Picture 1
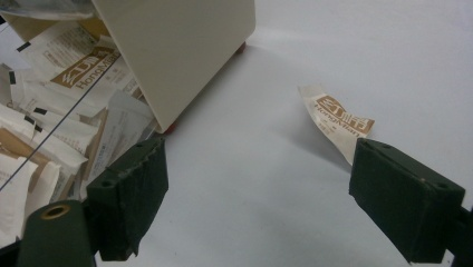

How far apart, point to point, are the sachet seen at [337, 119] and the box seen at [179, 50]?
The box seen at [179, 50] lies at a distance from the sachet seen at [337, 119] of about 12.1 centimetres.
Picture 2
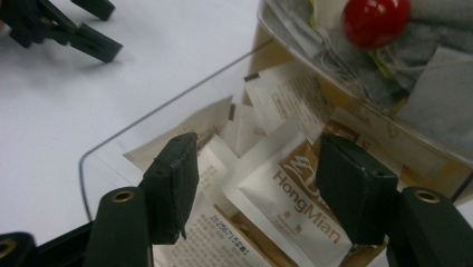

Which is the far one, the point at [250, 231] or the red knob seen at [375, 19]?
Between the point at [250, 231] and the red knob seen at [375, 19], the greater distance from the camera belongs to the point at [250, 231].
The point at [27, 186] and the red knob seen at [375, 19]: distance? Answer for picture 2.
Measured point to point, the point at [27, 186] and the red knob seen at [375, 19] are 21.7 centimetres apart.
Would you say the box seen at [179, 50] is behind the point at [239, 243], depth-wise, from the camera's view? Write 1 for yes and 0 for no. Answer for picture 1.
1
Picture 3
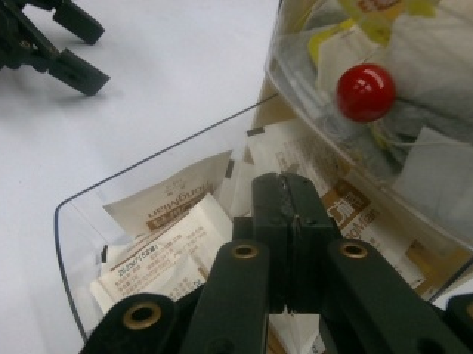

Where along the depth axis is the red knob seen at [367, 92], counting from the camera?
The photo places the red knob seen at [367, 92] at a depth of 8.9 centimetres.
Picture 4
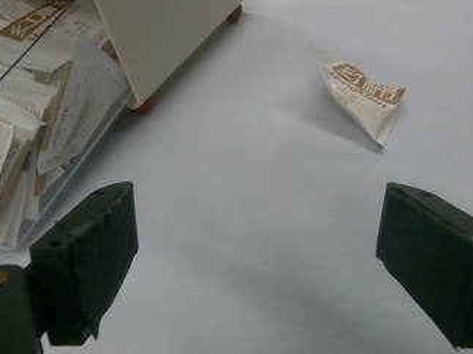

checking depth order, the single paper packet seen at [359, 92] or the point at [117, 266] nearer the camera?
Looking at the single paper packet seen at [359, 92] and the point at [117, 266], the camera sits closer to the point at [117, 266].
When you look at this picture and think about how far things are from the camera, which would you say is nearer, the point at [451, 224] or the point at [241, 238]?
Between the point at [451, 224] and the point at [241, 238], the lens is nearest to the point at [451, 224].
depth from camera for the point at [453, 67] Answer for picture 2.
The point at [453, 67] has a depth from the camera of 6.8 centimetres.
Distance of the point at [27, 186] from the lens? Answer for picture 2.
The camera sees the point at [27, 186] at a depth of 16.5 centimetres.
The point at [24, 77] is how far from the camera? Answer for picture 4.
The distance from the camera to the point at [24, 77] is 15.0 centimetres.
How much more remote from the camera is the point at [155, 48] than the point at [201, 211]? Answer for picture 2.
Relative to the camera, the point at [155, 48] is deeper than the point at [201, 211] by 17.1 centimetres.
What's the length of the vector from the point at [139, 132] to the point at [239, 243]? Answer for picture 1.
Taking depth into account, the point at [139, 132] and the point at [239, 243] are 9.5 centimetres apart.
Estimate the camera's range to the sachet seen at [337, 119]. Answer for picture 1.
Relative to the camera, the sachet seen at [337, 119] sits at a depth of 17.5 centimetres.
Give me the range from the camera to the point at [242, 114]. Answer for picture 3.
The camera sees the point at [242, 114] at a depth of 17.4 centimetres.
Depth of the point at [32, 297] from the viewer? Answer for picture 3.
The distance from the camera to the point at [32, 297] is 17.5 centimetres.
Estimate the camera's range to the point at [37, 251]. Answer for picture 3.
The camera sees the point at [37, 251] at a depth of 19.0 centimetres.
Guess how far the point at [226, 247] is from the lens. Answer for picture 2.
The point at [226, 247] is at a depth of 10.0 centimetres.
